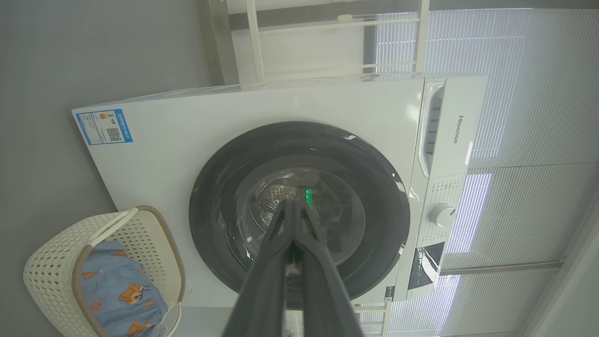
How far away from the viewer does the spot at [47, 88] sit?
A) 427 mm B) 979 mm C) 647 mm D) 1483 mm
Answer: A)
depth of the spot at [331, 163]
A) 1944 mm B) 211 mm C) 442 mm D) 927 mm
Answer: C)
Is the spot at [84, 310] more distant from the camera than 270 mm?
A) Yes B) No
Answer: A)
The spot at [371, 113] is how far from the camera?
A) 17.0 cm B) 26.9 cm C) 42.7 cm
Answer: C)
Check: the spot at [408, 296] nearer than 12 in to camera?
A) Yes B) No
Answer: B)
